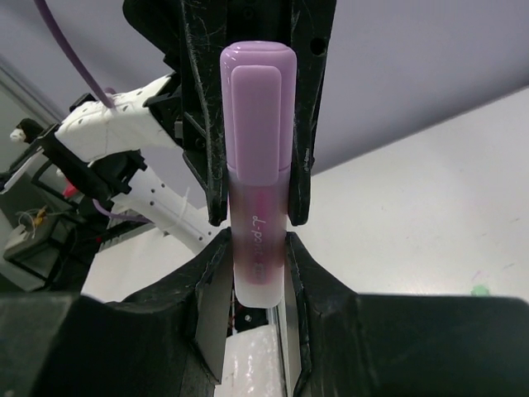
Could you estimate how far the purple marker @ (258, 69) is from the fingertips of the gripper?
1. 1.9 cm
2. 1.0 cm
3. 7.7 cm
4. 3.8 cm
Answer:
3
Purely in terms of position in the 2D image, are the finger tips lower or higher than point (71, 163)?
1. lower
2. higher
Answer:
1
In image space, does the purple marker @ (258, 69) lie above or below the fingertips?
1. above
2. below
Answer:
1
